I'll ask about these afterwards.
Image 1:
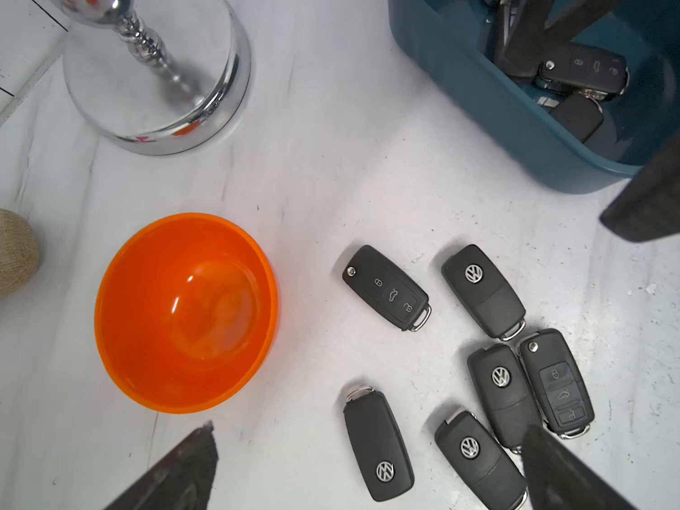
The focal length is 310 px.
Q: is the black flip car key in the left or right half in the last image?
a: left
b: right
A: b: right
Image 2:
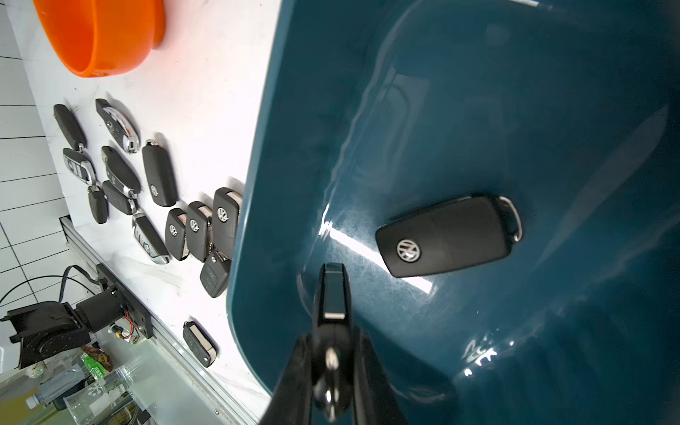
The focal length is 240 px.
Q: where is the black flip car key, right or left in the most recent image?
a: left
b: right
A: b: right
